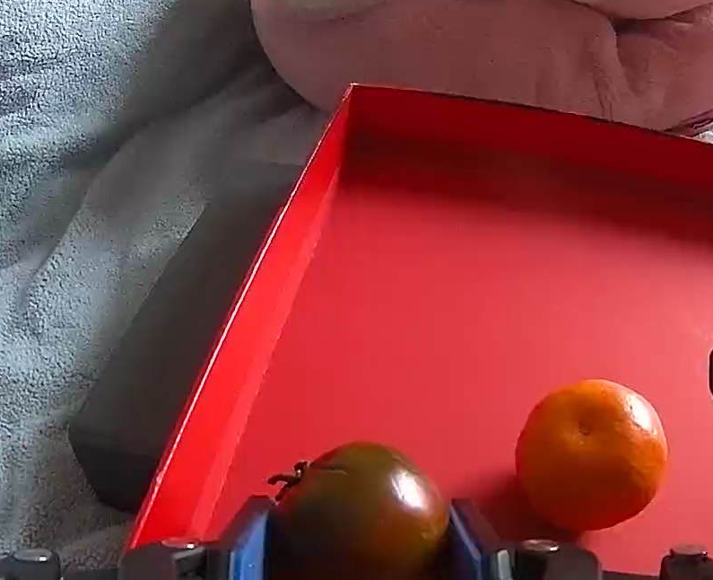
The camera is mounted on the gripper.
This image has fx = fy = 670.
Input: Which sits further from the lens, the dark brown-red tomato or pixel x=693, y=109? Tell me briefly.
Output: Pixel x=693, y=109, I'd say.
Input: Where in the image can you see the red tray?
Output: x=543, y=262
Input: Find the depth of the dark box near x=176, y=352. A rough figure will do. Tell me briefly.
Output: About 0.22 m from the camera.
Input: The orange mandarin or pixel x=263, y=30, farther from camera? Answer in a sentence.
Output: It would be pixel x=263, y=30.
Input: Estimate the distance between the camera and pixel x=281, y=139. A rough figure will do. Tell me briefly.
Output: Maybe 0.40 m.
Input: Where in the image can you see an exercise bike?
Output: No exercise bike in view, so I can't say.
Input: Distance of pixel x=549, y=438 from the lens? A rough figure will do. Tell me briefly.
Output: Roughly 0.16 m from the viewpoint.
